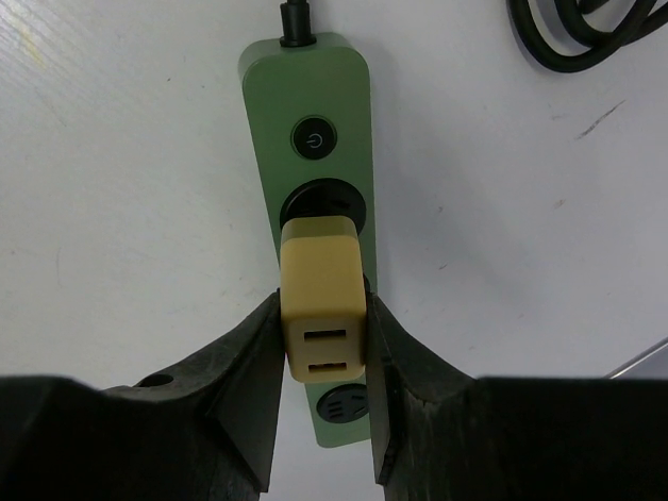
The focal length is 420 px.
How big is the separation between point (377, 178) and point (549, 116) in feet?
0.29

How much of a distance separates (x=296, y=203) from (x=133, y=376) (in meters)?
0.16

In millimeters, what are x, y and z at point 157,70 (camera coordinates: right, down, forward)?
(-66, -68, 157)

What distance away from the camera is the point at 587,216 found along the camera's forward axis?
0.24 m

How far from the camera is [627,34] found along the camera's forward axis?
16.7 cm

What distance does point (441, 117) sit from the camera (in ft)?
0.62

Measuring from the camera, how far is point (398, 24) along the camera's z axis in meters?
0.16

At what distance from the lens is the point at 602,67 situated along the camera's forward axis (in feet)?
0.62

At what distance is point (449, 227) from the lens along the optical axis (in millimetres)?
229

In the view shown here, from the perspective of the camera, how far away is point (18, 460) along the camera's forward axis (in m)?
0.03

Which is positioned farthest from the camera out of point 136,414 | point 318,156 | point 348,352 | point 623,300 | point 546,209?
point 623,300

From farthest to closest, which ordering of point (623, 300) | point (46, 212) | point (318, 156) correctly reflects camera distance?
1. point (623, 300)
2. point (46, 212)
3. point (318, 156)

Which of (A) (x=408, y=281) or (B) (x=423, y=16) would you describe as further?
(A) (x=408, y=281)

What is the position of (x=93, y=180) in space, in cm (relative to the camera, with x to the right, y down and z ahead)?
(-10.1, -3.0, 17.6)

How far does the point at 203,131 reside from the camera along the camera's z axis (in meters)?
0.17

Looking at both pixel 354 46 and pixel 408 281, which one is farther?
pixel 408 281

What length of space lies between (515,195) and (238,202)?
0.15 meters

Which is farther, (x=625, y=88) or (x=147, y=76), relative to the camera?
(x=625, y=88)

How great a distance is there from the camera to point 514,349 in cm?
30.8

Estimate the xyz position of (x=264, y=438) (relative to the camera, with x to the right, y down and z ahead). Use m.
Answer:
(-0.016, 0.042, 0.094)

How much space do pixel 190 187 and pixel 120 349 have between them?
0.11 meters

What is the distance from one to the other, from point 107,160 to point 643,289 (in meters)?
0.35
